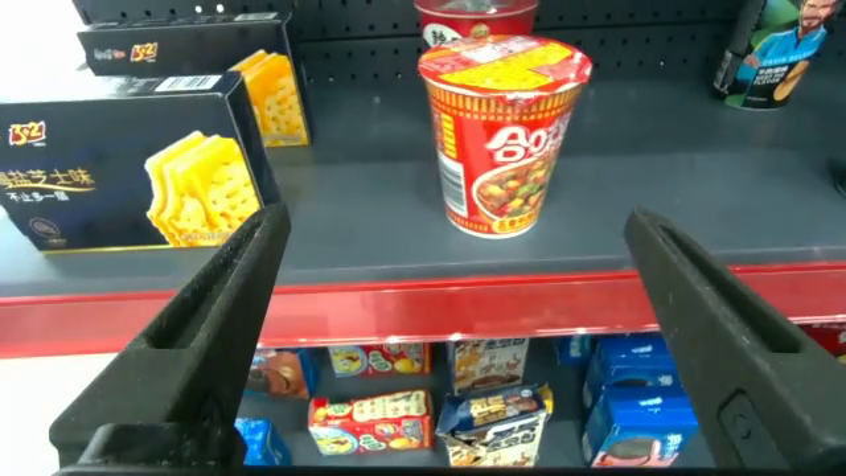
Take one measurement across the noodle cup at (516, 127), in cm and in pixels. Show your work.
Real size ≈ 11.7 cm
Edges: (499, 36), (534, 222)
Size in pixels = √((534 − 499)² + (222 − 36)²) = 189 px
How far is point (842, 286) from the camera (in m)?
0.266
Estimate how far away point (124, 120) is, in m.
0.230
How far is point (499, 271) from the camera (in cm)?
26.4
